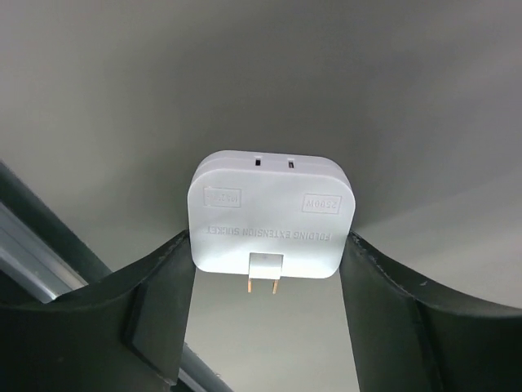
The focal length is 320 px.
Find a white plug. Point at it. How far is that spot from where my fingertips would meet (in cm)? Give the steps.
Where the fingertips would meet: pixel (267, 237), depth ≈ 14.9 cm
White plug: pixel (271, 216), depth ≈ 12.5 cm
Ahead = object depth - fingertip depth = 12.5 - 14.9 = -2.4 cm
Right of the fingertips ≈ 0.1 cm
Down from the fingertips ≈ -1.2 cm
Straight-line distance = sqrt(ahead^2 + right^2 + down^2) = sqrt((-2.4)^2 + 0.1^2 + (-1.2)^2) = 2.7 cm
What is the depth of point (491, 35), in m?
0.11
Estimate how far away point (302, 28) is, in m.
0.10
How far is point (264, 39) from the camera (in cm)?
10.6
